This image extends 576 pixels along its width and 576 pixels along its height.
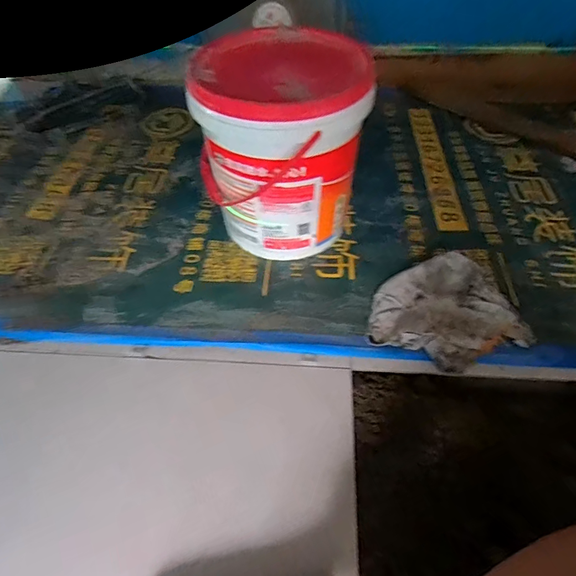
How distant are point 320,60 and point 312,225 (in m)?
0.28

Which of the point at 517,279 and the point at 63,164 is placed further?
the point at 63,164

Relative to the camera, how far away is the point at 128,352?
2.267 feet

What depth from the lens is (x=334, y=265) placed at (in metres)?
0.81

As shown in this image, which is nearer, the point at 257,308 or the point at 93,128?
the point at 257,308

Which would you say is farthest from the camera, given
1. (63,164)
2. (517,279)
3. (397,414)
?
(63,164)

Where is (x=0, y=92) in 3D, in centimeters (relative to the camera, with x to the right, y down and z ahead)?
(-98.9, -67.2, 132.1)

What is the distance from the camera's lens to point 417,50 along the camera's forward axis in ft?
4.00

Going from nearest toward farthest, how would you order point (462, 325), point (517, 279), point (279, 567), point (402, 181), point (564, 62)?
point (279, 567) → point (462, 325) → point (517, 279) → point (402, 181) → point (564, 62)

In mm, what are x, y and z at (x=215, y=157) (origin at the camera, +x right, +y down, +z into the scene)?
(-129, -233, 681)

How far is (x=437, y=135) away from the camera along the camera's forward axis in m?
1.09

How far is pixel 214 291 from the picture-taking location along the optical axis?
2.558 feet

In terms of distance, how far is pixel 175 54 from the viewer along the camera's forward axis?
129.6 centimetres

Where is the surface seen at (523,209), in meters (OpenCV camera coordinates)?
(0.563, -0.189, 0.916)

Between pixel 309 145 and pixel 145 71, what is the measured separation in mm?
1023

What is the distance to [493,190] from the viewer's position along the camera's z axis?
936mm

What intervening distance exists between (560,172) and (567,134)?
0.809 ft

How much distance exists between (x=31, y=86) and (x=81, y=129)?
412mm

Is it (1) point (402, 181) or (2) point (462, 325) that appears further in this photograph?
(1) point (402, 181)

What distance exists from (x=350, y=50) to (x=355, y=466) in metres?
0.65

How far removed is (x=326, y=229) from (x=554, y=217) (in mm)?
553

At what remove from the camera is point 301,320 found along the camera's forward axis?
2.407ft

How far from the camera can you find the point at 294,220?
2.401 feet
